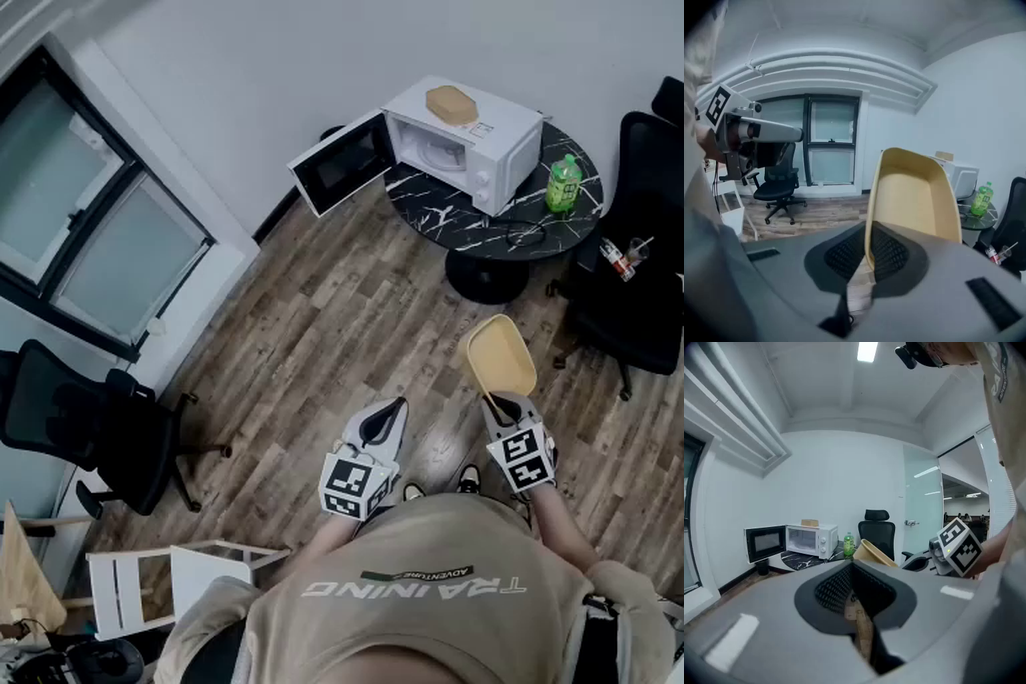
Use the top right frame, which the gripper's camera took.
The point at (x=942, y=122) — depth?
~99 cm
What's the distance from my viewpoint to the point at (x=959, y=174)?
~39 cm
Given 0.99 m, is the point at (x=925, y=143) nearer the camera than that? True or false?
false
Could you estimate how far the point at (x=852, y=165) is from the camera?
~203 cm
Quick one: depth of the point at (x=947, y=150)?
~98 cm
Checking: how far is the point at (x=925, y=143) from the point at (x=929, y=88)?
~97 cm
